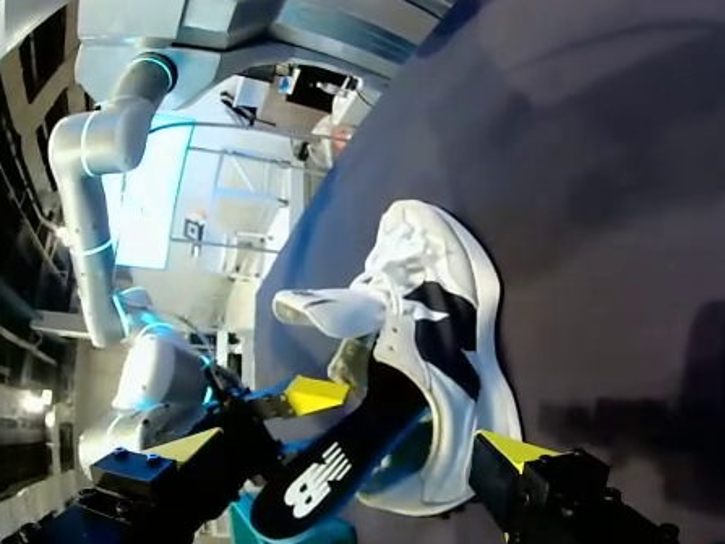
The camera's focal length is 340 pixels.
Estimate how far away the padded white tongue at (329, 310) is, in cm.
22.9
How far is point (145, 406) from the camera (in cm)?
30.2
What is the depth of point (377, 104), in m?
0.500
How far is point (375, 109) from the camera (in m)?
0.502
